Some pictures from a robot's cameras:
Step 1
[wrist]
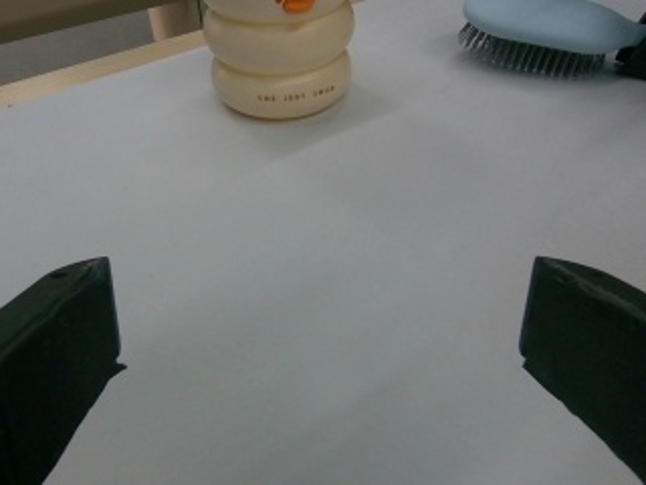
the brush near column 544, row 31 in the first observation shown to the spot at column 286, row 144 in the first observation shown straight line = 217 mm
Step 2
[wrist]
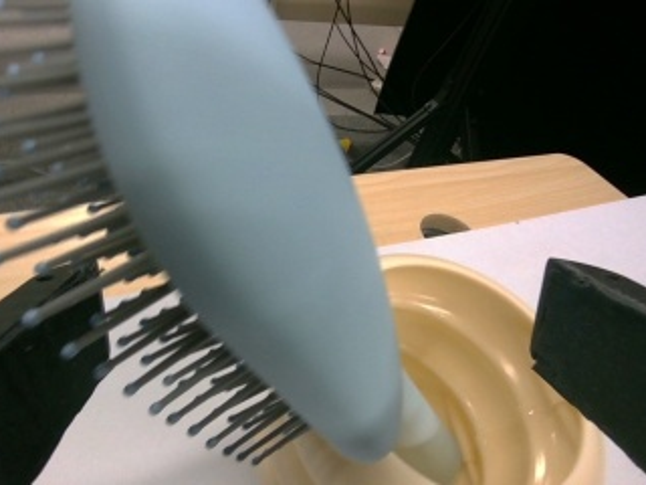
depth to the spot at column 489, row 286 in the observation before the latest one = 210 mm
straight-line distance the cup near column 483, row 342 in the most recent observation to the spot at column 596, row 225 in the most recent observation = 302 mm
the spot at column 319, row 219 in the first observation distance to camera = 239 mm
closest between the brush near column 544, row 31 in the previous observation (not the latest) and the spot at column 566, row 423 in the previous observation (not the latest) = The spot at column 566, row 423 in the previous observation (not the latest)
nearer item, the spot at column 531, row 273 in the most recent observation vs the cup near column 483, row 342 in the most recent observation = The cup near column 483, row 342 in the most recent observation
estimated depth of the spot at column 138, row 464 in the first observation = 149 mm
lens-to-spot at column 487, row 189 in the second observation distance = 441 mm
